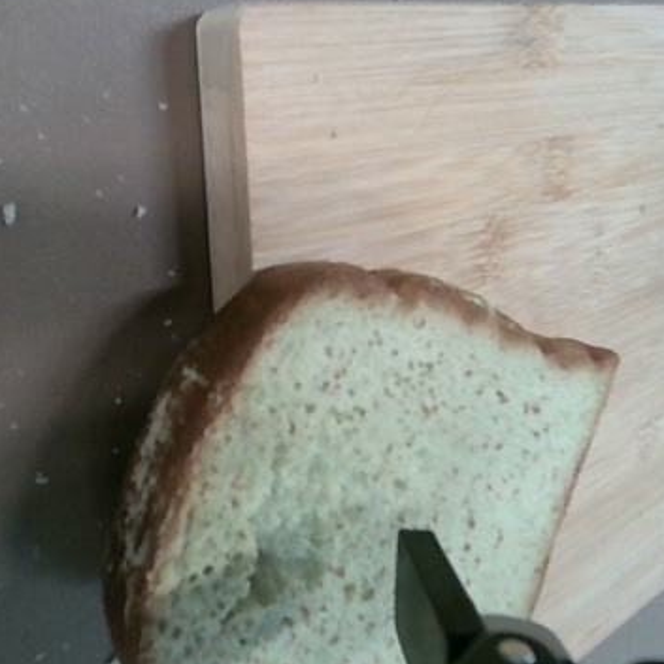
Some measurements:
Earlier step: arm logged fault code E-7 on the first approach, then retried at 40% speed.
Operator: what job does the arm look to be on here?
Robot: Handling bread, maybe picking it up
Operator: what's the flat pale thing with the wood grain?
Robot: A wooden cutting board
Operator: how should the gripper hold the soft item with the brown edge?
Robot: Grip it lightly by the firmer crust so the soft inside doesn't squash or tear.
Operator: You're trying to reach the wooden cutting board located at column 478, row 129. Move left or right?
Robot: Right.
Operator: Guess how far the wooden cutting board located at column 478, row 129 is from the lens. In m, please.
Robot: 0.186 metres.
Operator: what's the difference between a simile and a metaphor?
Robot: A simile compares using like or as, while a metaphor says one thing is another.
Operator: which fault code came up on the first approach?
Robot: E-7
